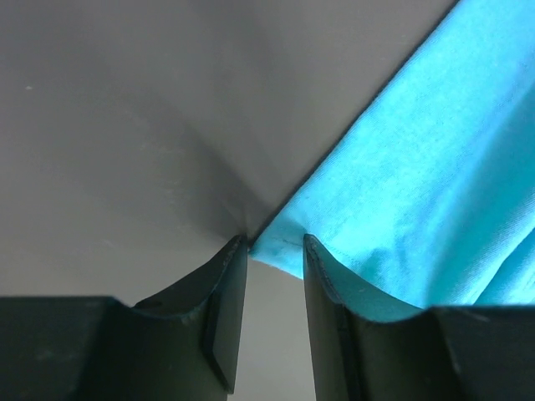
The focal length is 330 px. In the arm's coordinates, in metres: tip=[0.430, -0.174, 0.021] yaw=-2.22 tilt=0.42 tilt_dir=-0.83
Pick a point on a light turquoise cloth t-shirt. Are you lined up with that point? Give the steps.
Light turquoise cloth t-shirt: at (420, 200)
Going straight down, the gripper lands at: (273, 241)
Gap right in the image ~ 0.065 m
Gap up in the image ~ 0.019 m
Image right, in the arm's axes = (cos(yaw), sin(yaw)) = (cos(-2.22), sin(-2.22)) = (-0.605, -0.797)
Image up, in the arm's axes = (-sin(yaw), cos(yaw)) = (0.797, -0.605)
Move = gap right * image right + gap up * image up = 0.065 * (-0.605, -0.797) + 0.019 * (0.797, -0.605) = (-0.024, -0.063) m
Goal = tip + move = (0.430, -0.174) + (-0.024, -0.063) = (0.406, -0.237) m
Length of the move = sqrt((-0.024)**2 + (-0.063)**2) = 0.067 m
Lined up (within 0.02 m)? 0.067 >= 0.02, so no
